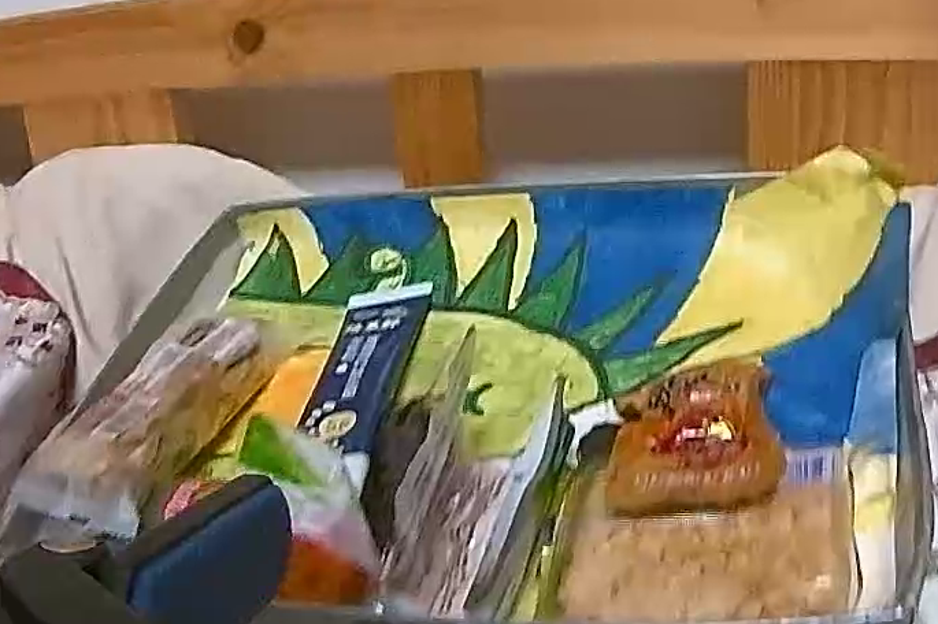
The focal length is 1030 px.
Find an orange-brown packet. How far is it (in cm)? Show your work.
Pixel: (696, 444)
Opposite edges: (613, 445), (777, 430)
Apparent span = √((777 - 613)² + (445 - 430)²) = 165 px
Actual span ≈ 5.9 cm
Distance = focal length × actual span / apparent span = 1030 × 5.9 / 165 = 36.8 cm
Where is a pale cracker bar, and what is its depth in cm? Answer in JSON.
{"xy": [704, 567], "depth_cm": 32.0}
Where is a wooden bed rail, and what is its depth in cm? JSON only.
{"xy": [608, 7], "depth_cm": 51.5}
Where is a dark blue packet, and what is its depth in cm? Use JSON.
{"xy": [370, 374], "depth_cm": 43.5}
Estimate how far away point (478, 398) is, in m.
0.435
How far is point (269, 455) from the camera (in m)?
0.318
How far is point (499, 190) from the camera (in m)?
0.515
